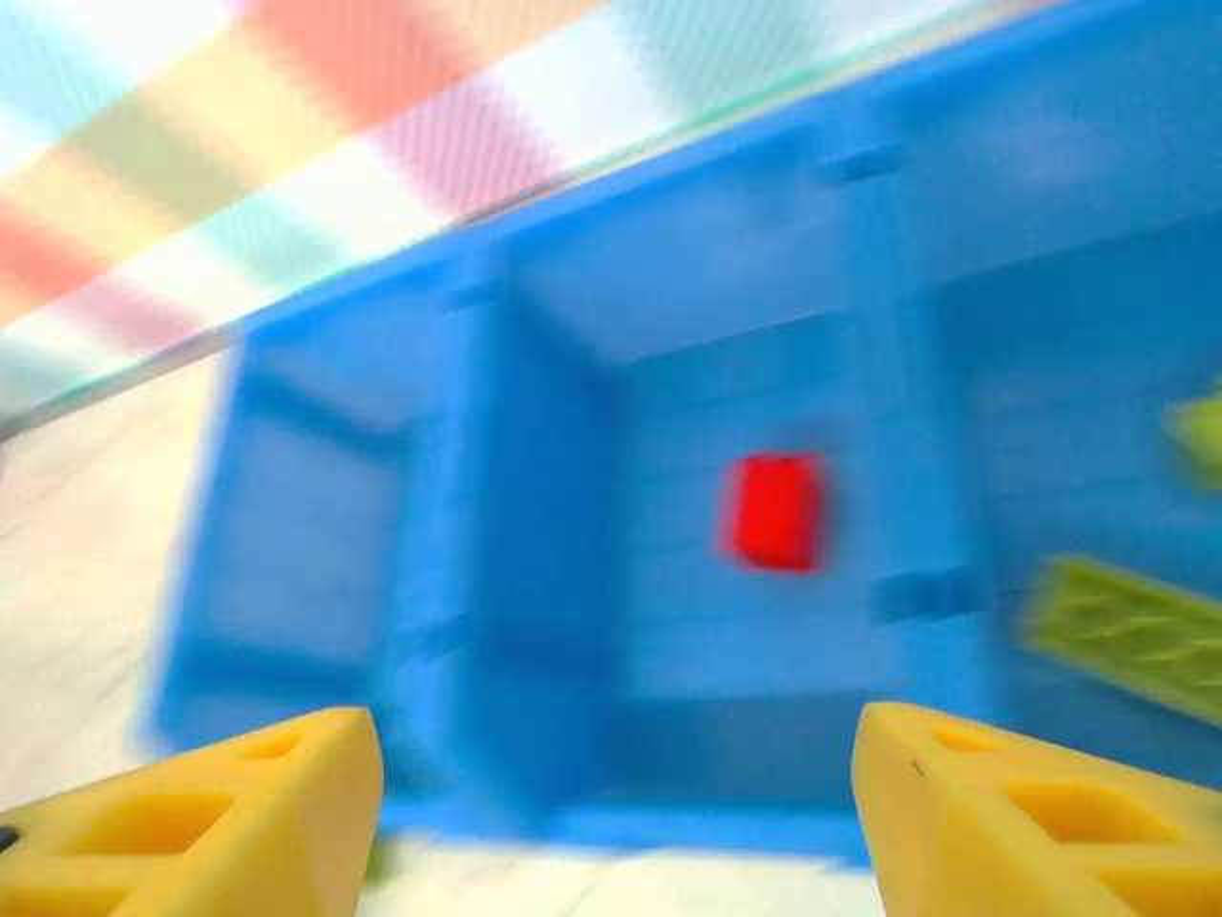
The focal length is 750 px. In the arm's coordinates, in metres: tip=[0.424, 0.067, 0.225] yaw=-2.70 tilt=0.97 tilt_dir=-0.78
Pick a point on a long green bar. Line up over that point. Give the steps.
Long green bar: at (1127, 631)
Spot straight below the gripper: (880, 781)
Gap right in the image ≈ 0.084 m
Gap up in the image ≈ 0.041 m
Image right, in the arm's axes = (cos(yaw), sin(yaw)) = (cos(-2.70), sin(-2.70)) = (-0.904, -0.427)
Image up, in the arm's axes = (-sin(yaw), cos(yaw)) = (0.427, -0.904)
Move = gap right · image right + gap up · image up = 0.084 · (-0.904, -0.427) + 0.041 · (0.427, -0.904) = (-0.058, -0.073) m
Target = tip + move = (0.424, 0.067) + (-0.058, -0.073) = (0.366, -0.006) m
Length of the move = √((-0.058)² + (-0.073)²) = 0.093 m
Already lined up (within 0.02 m)? 0.093 ≥ 0.02, so no
